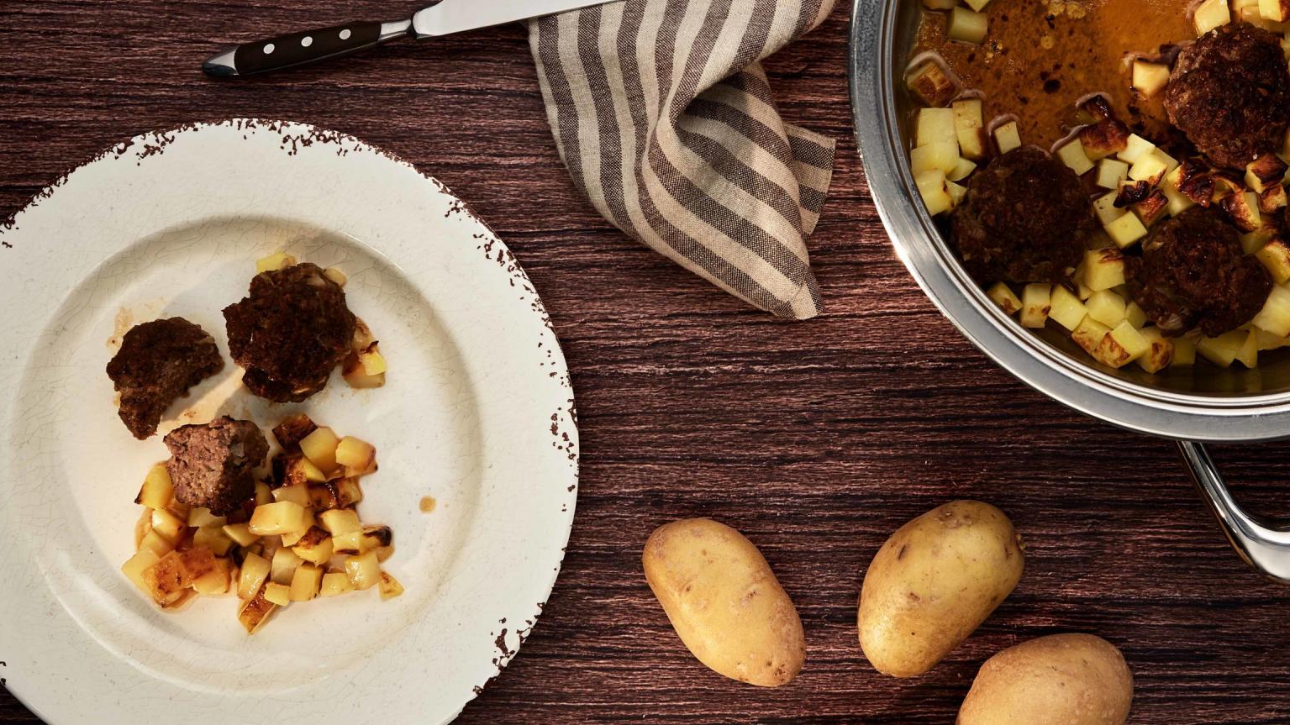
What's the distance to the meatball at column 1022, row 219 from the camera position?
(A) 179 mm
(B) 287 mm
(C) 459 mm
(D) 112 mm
C
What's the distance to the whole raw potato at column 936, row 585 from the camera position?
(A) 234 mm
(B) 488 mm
B
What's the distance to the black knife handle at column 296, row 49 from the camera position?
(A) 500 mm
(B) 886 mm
A
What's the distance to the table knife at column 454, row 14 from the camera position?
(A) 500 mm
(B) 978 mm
A
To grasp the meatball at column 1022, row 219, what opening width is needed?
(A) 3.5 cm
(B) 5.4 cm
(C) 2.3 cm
B
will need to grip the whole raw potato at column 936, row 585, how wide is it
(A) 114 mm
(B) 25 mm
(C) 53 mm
C
